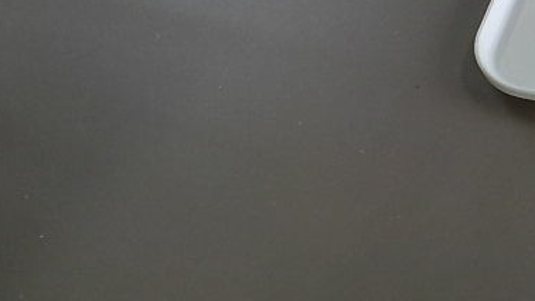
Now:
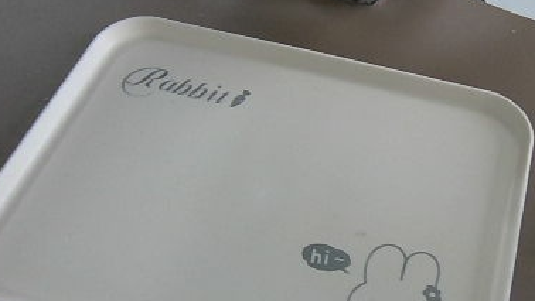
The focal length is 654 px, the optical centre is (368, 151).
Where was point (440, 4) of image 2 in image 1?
out of view
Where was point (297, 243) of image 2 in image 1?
out of view
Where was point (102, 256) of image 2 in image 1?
out of view
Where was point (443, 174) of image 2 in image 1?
out of view
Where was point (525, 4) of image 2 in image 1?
out of view
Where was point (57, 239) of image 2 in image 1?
out of view
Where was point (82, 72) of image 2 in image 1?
out of view
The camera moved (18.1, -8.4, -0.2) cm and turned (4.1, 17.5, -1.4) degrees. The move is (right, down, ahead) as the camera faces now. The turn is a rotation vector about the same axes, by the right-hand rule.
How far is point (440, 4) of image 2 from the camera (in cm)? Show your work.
Same point in image 1: out of view, so can't triangulate
Estimated depth ≈ 49.4 cm
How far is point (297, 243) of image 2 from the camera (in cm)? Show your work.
Same point in image 1: out of view, so can't triangulate
Estimated depth ≈ 38.3 cm
